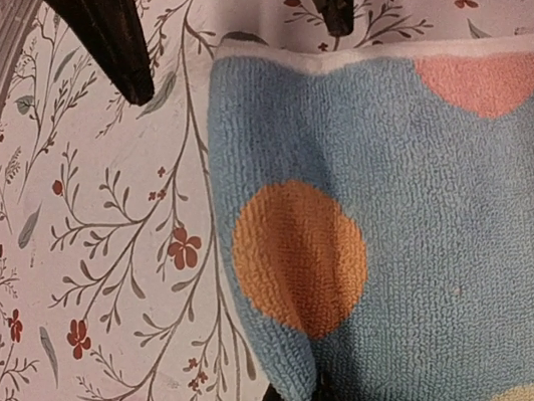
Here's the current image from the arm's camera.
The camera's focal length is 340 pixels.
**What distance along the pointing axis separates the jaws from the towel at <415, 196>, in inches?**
1.0

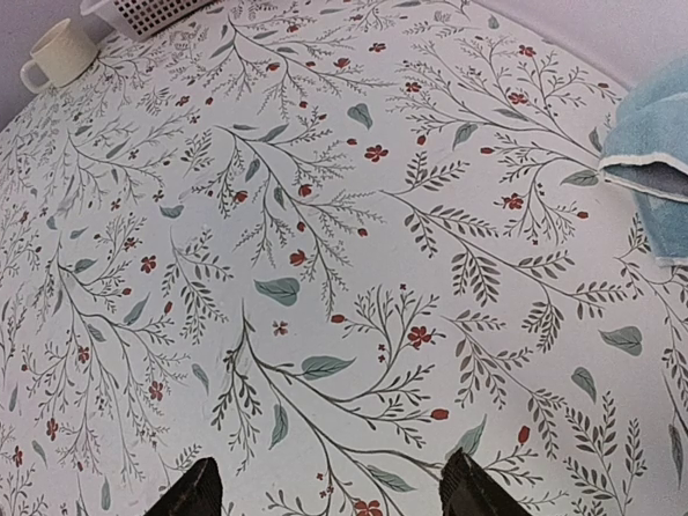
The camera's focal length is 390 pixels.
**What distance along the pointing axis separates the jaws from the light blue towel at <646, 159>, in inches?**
5.4

